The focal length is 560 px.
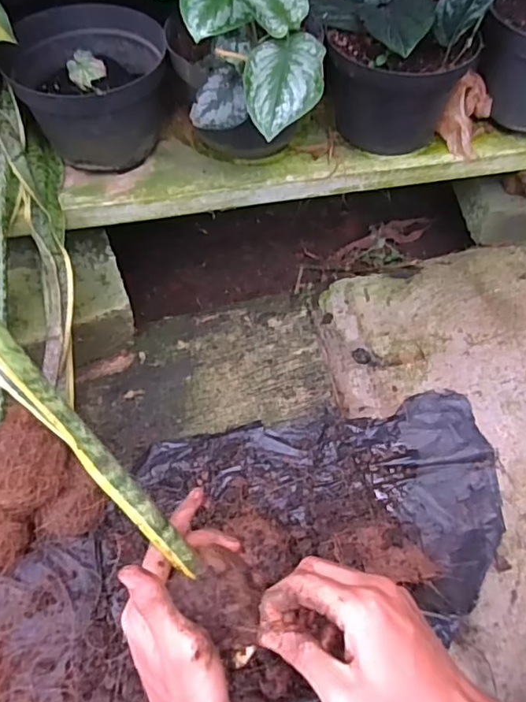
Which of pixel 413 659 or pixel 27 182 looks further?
pixel 27 182

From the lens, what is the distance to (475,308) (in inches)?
29.71

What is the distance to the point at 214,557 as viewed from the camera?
1.243 ft

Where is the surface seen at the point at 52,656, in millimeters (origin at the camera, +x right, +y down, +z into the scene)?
(-191, 277, 551)

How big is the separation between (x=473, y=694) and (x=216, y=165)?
0.569 metres

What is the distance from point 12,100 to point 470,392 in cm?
62.1

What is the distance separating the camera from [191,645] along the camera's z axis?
1.085 ft

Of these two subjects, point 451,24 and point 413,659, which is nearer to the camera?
point 413,659

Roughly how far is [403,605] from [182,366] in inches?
17.20

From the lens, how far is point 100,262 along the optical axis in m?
0.709

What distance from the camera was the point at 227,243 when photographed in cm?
94.8

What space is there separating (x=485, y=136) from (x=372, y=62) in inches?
7.86

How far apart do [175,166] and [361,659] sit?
550 mm

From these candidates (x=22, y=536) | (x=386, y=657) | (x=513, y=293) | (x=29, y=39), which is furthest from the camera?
(x=513, y=293)

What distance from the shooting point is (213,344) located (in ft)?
2.363

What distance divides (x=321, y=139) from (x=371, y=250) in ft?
0.917

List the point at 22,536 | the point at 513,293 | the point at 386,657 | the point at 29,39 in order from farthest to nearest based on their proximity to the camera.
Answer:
the point at 513,293 > the point at 29,39 > the point at 22,536 > the point at 386,657

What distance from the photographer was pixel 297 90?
1.399ft

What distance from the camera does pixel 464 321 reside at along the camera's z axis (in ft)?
2.441

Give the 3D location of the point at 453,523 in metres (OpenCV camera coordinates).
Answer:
(0.204, 0.182, 0.609)

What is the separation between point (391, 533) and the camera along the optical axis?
22.77 inches

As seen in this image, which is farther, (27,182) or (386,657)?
(27,182)

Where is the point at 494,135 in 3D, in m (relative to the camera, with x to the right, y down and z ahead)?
(0.306, -0.285, 0.707)
